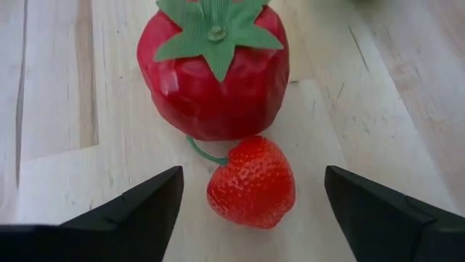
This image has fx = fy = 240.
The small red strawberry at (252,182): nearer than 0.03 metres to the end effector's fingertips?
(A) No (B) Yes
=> (B) Yes
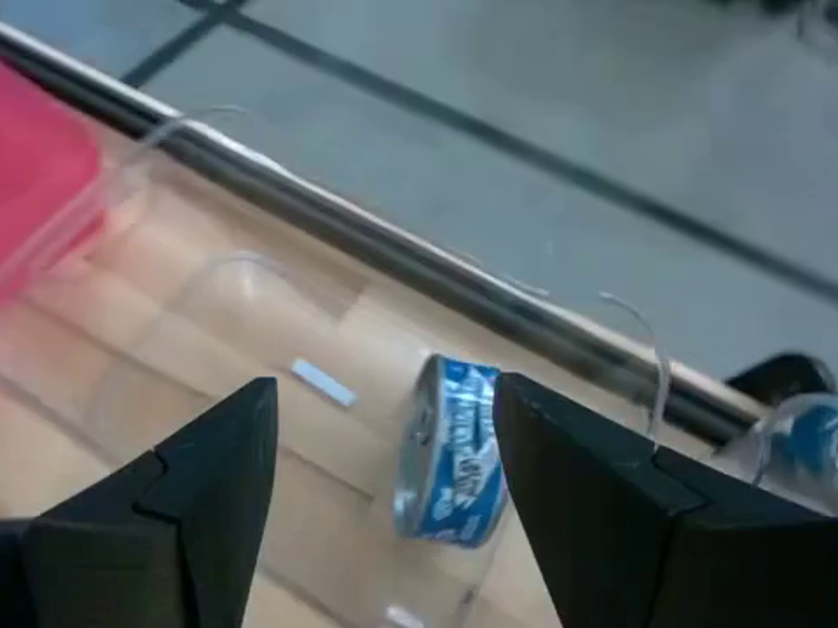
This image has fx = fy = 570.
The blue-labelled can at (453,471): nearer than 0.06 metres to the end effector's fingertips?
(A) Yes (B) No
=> (B) No
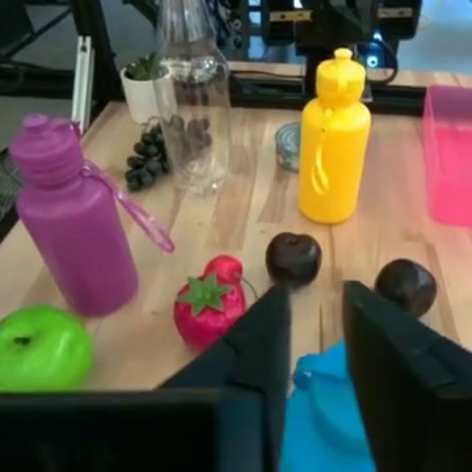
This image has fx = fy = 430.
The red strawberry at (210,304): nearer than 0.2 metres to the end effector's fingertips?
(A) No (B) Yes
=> (A) No
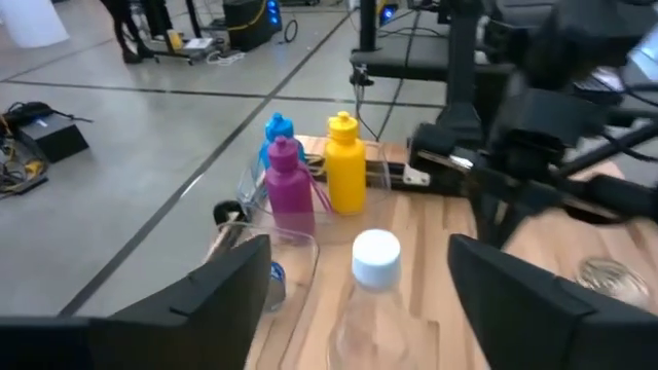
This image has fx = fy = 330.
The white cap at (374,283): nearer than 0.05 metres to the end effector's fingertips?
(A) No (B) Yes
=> (A) No
